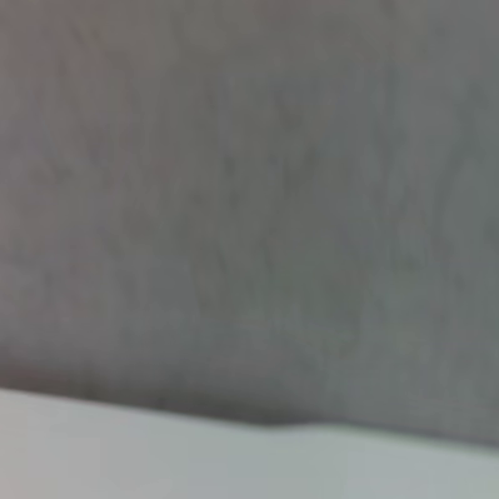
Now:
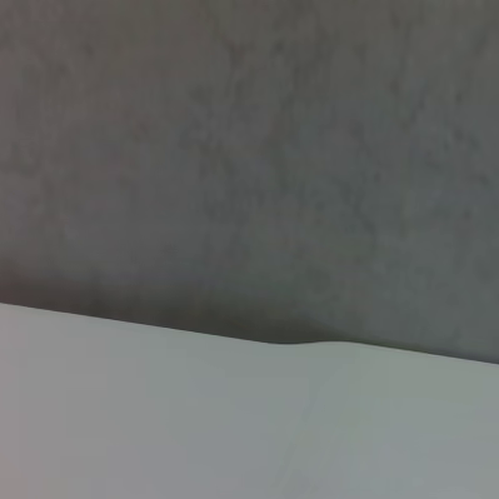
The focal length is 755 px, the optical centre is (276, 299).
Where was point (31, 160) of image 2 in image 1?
[32, 253]
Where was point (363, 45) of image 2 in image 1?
[346, 153]
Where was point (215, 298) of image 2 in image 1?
[206, 384]
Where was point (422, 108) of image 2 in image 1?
[401, 209]
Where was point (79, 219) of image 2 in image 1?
[76, 308]
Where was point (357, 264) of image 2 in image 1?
[342, 352]
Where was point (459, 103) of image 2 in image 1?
[435, 205]
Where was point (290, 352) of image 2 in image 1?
[279, 436]
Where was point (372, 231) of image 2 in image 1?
[356, 321]
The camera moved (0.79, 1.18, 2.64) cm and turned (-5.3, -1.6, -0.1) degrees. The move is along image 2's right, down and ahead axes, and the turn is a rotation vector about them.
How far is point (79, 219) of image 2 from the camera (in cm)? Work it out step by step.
Same point in image 1: (76, 308)
Lens distortion: small
Without the rotation = (76, 308) rotated by (5.3, 1.6, 0.1) degrees = (98, 238)
Disparity in x = 98 − 79 = 19 px
Pixels from centre = 98 − 276 = -178 px
Depth = (focal length × move right − pixels from centre × move ahead) ÷ disparity = (755 × 0.79 − (-178) × 2.64) ÷ 19 = (596.45 − (-469.92)) ÷ 19 = 1066.37 ÷ 19 = 56.1 cm
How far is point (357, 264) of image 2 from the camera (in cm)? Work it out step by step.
Same point in image 1: (342, 352)
Lens distortion: small
Without the rotation = (342, 352) rotated by (5.3, 1.6, 0.1) degrees = (363, 282)
Disparity in y = 282 − 264 = 18 px
Pixels from centre = 282 − 299 = -17 px
Depth = (focal length × move down − pixels from centre × move ahead) ÷ disparity = (755 × 1.18 − (-17) × 2.64) ÷ 18 = (890.9 − (-44.88)) ÷ 18 = 935.78 ÷ 18 = 52.0 cm
